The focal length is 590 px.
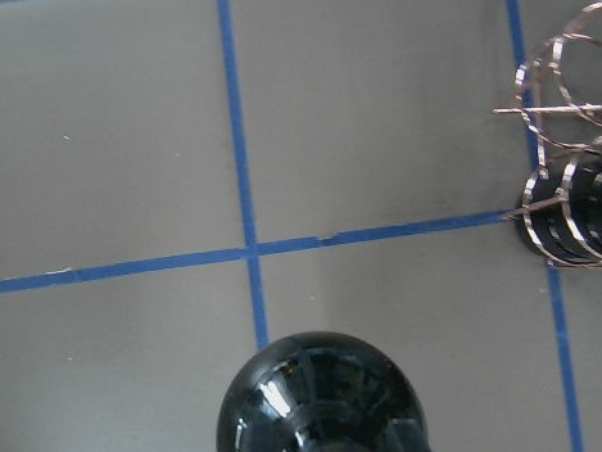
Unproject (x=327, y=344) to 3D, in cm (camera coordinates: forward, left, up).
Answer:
(20.9, -0.9, -4.2)

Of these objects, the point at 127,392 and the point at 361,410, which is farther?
the point at 127,392

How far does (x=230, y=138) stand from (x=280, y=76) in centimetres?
6.7

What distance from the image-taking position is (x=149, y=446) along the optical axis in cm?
47.0

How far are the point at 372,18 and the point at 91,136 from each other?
0.834 feet

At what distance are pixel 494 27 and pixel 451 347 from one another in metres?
0.27

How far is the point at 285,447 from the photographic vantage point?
0.15 m

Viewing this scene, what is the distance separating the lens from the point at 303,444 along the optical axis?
0.15m

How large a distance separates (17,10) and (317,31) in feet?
0.82

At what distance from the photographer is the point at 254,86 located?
0.49m

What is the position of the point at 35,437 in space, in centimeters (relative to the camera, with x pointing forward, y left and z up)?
(46.7, 21.2, -16.9)

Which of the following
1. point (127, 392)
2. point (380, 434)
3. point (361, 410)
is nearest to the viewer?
point (380, 434)

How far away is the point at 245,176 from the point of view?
489 millimetres

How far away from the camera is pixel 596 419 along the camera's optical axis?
487mm

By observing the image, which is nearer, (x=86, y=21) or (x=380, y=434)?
(x=380, y=434)

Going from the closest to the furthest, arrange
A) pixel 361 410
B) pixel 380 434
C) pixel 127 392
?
1. pixel 380 434
2. pixel 361 410
3. pixel 127 392

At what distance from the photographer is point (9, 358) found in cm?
47.1

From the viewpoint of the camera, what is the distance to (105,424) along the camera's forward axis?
0.47 m

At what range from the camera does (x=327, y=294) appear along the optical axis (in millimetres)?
485

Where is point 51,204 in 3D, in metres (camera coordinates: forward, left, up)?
(0.481, 0.203, 0.017)

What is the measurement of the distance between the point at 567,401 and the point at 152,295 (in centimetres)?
35.1

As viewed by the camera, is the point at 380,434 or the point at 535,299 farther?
the point at 535,299

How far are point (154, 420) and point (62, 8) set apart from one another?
0.35 meters
